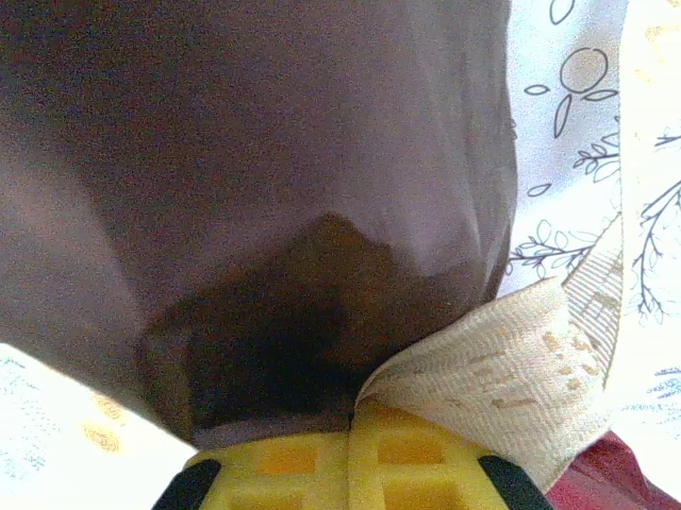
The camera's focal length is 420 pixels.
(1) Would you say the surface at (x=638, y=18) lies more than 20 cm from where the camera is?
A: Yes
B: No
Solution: B
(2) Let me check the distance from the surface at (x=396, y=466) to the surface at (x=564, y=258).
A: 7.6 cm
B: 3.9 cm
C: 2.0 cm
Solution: A
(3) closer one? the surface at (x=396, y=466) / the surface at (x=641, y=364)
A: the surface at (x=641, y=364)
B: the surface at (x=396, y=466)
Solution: B
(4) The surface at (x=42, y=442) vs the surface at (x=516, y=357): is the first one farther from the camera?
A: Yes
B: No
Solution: A
